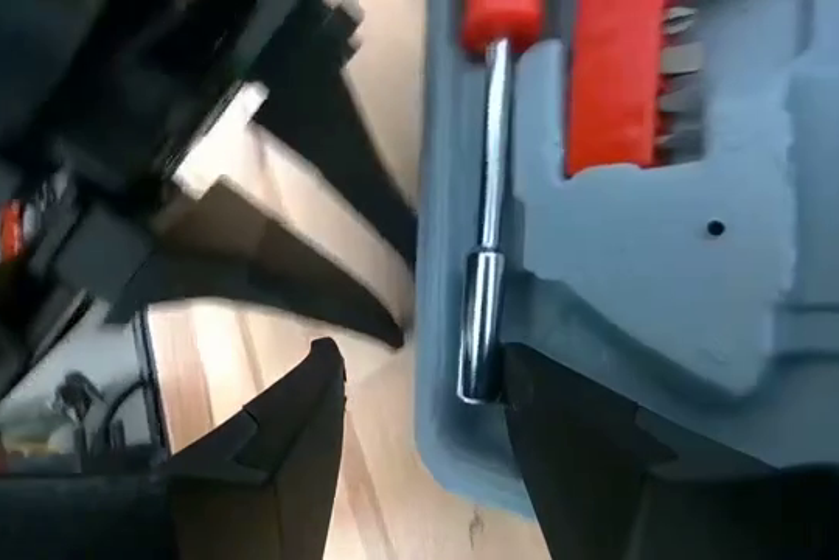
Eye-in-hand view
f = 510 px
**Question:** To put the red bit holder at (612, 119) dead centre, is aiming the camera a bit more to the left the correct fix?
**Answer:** No.

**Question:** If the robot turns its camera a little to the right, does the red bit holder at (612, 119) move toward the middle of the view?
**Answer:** Yes.

